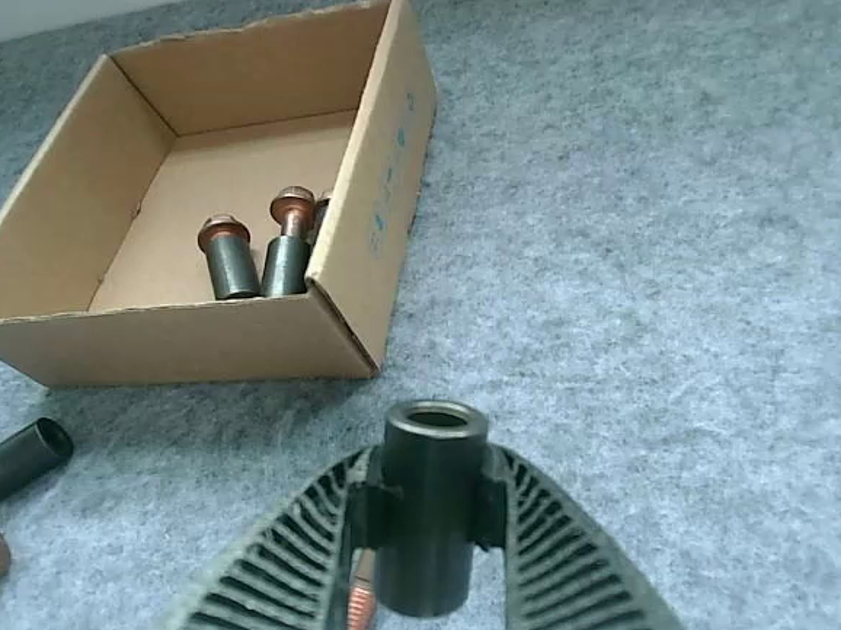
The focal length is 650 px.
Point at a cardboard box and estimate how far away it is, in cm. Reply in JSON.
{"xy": [162, 344], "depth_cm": 22.5}
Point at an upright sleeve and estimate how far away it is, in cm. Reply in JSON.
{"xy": [428, 549], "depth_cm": 11.2}
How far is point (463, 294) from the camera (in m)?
0.240
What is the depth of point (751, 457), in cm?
18.1
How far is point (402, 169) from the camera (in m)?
0.255
